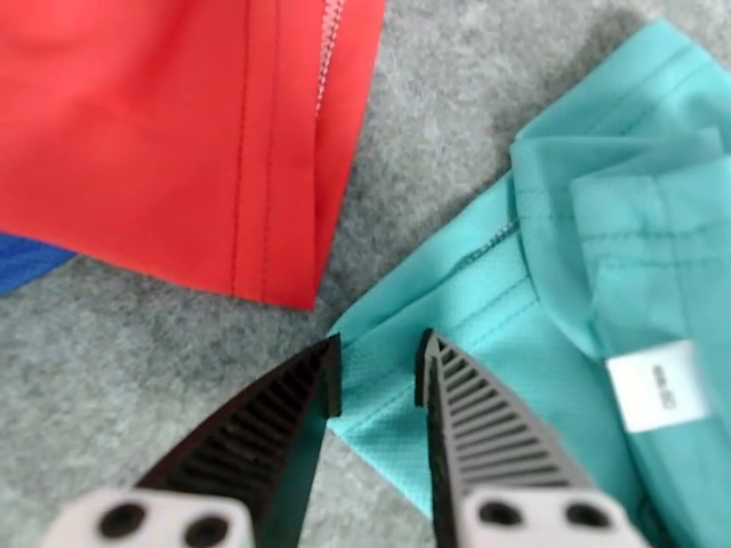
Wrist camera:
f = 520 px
Input: What's the distance from my viewpoint to the red shirt at [171, 127]?
Output: Looks like 120 mm.
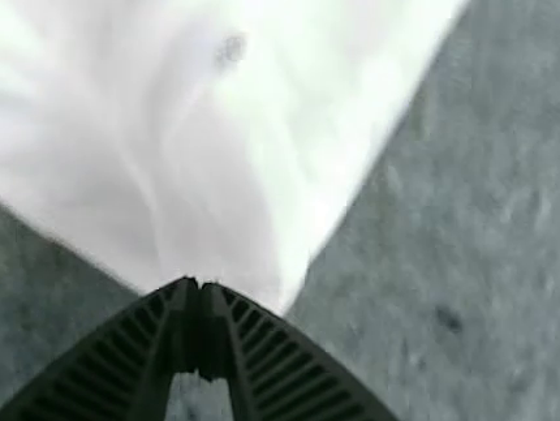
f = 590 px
Input: What's the distance from my viewpoint to point [541, 318]?
Output: Looks like 197 mm.
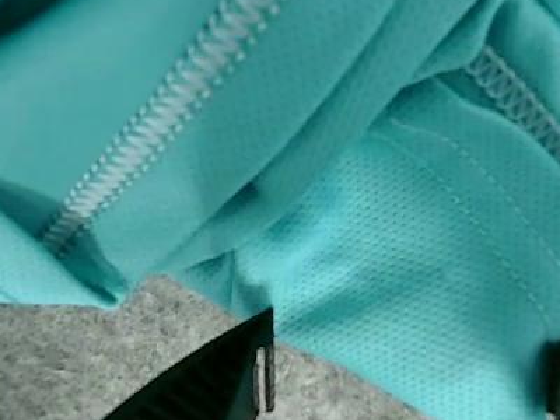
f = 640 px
Input: What's the distance from my viewpoint to point [140, 380]?
Output: Looks like 132 mm.
